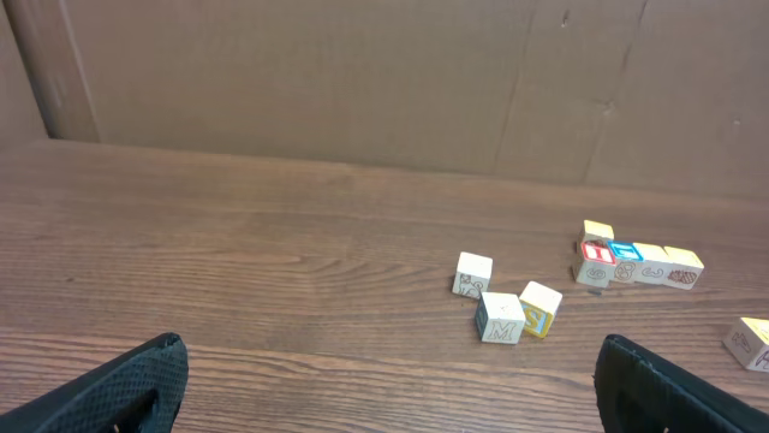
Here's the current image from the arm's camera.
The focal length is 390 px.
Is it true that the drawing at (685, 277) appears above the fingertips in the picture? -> Yes.
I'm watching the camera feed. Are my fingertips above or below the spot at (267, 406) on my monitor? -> In the picture, the fingertips are above the spot at (267, 406).
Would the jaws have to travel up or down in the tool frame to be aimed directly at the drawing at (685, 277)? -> You'd move down.
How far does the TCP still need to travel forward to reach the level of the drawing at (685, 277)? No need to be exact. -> 26 centimetres in the pointing direction.
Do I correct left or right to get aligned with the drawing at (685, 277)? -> The answer is right.
